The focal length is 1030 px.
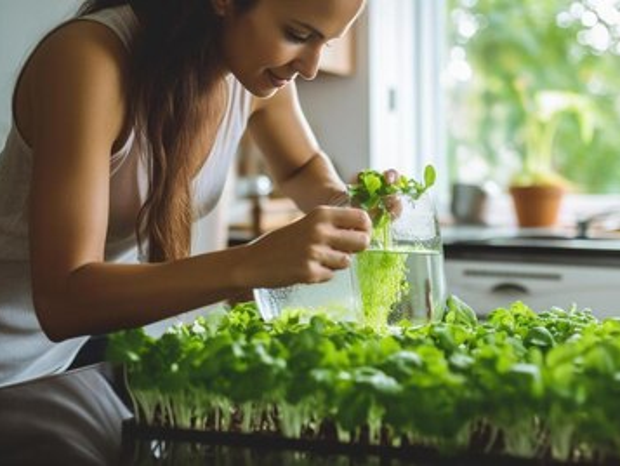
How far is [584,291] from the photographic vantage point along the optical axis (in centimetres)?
257

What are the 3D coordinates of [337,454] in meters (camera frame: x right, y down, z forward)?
(0.02, 0.18, 0.82)

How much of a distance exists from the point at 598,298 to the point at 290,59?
162cm

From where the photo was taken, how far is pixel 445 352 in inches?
33.0

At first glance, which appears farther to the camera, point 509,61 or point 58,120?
point 509,61

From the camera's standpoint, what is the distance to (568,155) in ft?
11.7

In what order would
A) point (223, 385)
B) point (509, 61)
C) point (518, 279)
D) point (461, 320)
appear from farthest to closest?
point (509, 61)
point (518, 279)
point (461, 320)
point (223, 385)

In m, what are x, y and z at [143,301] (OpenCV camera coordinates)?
(-0.16, 0.07, 1.00)

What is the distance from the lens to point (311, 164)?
1.60 metres

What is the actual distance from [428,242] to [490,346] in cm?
28

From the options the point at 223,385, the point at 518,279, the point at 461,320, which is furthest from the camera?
the point at 518,279

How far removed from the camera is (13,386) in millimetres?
1046

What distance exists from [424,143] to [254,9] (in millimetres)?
2697

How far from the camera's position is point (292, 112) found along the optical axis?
1611 millimetres

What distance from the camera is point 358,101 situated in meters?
3.59

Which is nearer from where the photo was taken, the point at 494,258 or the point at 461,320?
the point at 461,320

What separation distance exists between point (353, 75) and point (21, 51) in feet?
3.98

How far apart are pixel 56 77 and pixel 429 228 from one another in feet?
1.37

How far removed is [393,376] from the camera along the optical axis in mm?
750

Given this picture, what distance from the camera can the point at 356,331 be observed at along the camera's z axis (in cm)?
91

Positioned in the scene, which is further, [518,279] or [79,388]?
[518,279]

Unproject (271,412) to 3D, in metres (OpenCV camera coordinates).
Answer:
(-0.03, 0.16, 0.89)

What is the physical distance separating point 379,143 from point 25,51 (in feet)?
4.24
